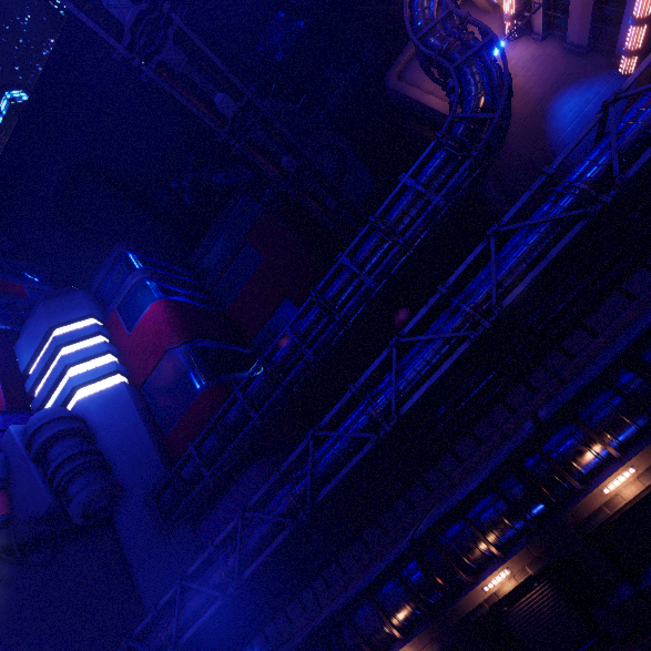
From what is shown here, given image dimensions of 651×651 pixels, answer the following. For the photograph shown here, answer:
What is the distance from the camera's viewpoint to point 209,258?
4066cm

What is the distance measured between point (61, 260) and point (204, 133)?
32986mm

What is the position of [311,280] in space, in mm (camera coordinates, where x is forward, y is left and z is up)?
(32238, 1253, 4087)

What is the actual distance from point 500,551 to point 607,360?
827cm

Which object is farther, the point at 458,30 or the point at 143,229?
the point at 143,229

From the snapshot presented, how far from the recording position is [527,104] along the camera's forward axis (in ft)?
73.4

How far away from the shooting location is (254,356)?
34.2m

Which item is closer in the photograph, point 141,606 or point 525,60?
point 141,606

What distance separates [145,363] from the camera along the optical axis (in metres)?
29.8

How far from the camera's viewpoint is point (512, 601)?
11.6 m

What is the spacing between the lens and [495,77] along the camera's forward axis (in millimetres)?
17377

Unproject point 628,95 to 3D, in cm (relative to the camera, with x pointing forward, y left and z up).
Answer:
(1058, -917, 693)

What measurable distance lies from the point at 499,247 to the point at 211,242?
113 feet

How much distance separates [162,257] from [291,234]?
49.1ft

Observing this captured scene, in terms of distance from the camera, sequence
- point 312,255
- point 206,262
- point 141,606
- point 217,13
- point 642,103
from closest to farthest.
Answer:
point 642,103
point 141,606
point 312,255
point 206,262
point 217,13

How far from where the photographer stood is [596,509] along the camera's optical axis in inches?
409

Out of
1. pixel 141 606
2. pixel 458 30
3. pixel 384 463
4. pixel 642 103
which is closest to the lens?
pixel 642 103

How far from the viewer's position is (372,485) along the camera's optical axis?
1437cm

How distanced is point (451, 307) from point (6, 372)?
40.3 meters

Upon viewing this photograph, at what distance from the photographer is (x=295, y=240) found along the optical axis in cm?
3400

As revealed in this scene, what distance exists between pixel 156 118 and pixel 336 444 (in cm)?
6379

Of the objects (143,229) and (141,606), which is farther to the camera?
(143,229)

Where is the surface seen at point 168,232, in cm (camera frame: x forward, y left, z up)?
(5732, 2491, 1474)
